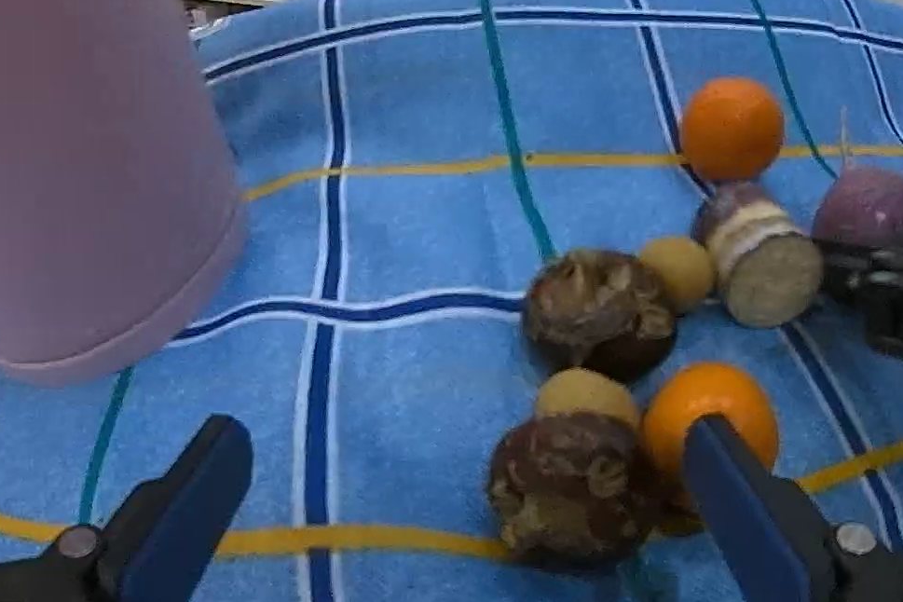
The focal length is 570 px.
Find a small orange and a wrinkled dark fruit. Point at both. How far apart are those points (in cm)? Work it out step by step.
Small orange: at (732, 121), depth ≈ 20.7 cm
Wrinkled dark fruit: at (598, 310), depth ≈ 15.1 cm
Difference across the image ≈ 10.1 cm
Depth difference = 20.7 − 15.1 = 5.6 cm
Straight-line distance = √(difference across the image² + depth difference²) = √(10.1² + 5.6²) = 11.5 cm
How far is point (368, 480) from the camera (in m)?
0.133
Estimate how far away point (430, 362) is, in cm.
16.5
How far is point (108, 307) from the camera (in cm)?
16.0
